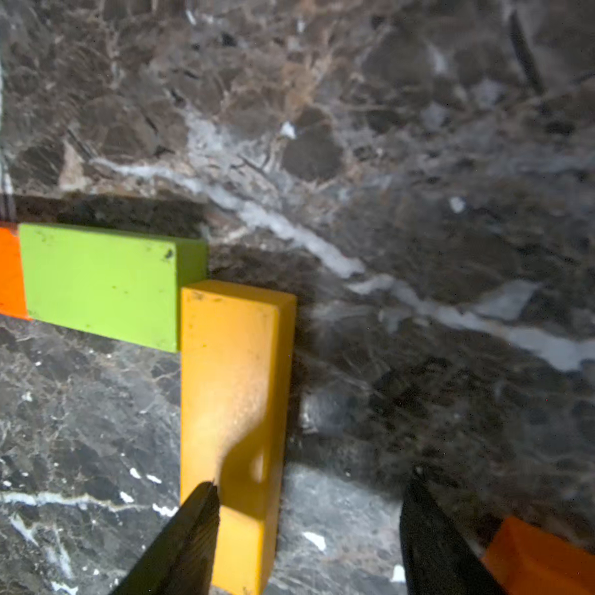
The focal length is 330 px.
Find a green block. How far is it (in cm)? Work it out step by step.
Location: (104, 279)
Edges: (102, 335), (115, 230)
Apparent span = sqrt((115 - 102)^2 + (335 - 230)^2) = 106 px
Physical span: about 3.0 cm
Depth = focal length * physical span / apparent span = 330 * 3.0 / 106 = 9.3 cm
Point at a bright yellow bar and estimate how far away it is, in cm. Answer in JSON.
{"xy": [236, 319], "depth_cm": 8.6}
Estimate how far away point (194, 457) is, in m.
0.098
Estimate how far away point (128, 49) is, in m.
0.098
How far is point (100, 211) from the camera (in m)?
0.112
